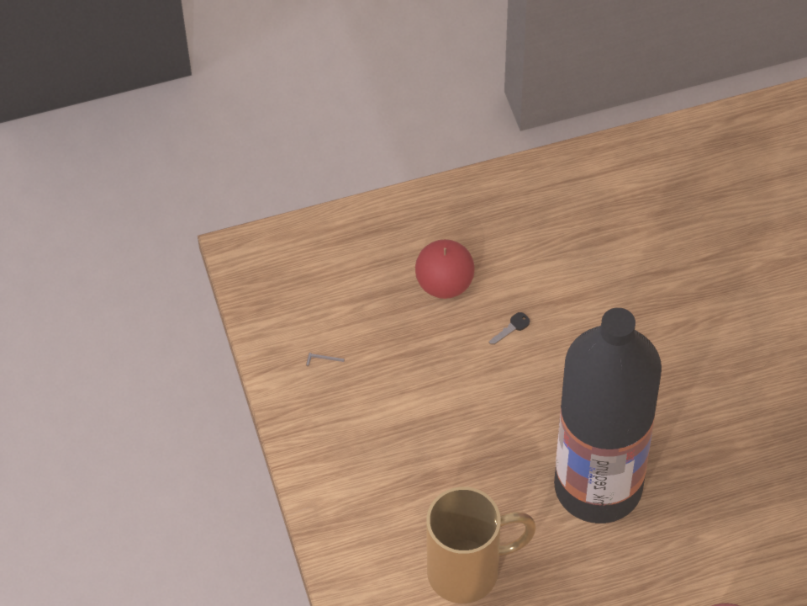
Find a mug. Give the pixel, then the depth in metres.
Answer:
(468, 531), 2.389 metres

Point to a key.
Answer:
(512, 326)

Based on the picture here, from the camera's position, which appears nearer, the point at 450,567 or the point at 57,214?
the point at 450,567

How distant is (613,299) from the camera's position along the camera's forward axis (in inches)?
100.42

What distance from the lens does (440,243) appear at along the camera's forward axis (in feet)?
8.285

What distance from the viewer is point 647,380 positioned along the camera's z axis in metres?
2.219

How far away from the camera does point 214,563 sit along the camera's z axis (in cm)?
343.4

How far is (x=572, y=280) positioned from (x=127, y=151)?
138.5 centimetres

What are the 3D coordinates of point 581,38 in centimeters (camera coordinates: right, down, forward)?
(26.2, -38.9, 364.4)

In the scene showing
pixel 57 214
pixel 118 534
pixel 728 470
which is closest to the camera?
pixel 728 470

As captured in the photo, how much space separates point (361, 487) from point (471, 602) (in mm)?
164

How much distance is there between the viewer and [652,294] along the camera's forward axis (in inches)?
100.52

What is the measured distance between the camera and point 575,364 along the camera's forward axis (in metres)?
2.226

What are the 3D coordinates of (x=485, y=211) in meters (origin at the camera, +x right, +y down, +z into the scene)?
(0.086, -0.096, 2.608)

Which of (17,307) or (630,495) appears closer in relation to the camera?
(630,495)

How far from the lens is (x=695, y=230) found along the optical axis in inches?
102.10

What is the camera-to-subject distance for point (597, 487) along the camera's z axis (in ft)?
7.721

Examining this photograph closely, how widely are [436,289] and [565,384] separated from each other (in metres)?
0.303

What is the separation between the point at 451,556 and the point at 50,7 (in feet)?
5.235
